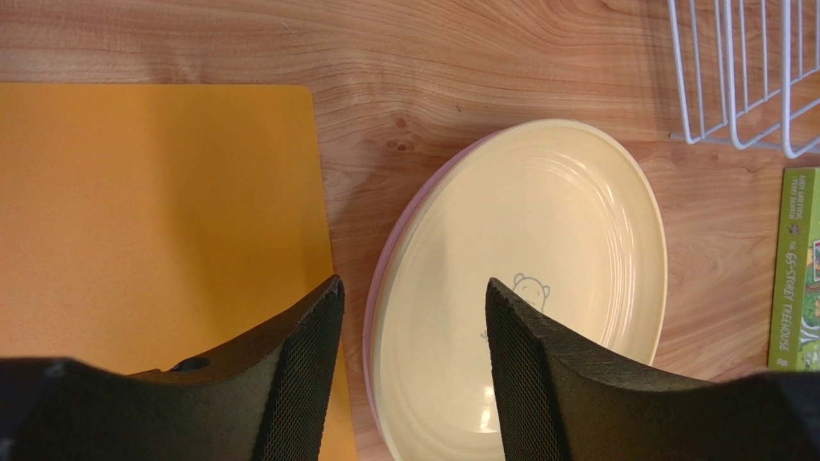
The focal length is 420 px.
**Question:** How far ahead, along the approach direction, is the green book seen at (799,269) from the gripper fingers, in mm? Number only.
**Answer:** 140

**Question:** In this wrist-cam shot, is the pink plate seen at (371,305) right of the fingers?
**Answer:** No.

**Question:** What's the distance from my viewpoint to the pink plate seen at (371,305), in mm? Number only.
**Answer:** 171

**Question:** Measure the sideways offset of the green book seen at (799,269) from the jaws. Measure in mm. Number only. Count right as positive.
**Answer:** +352

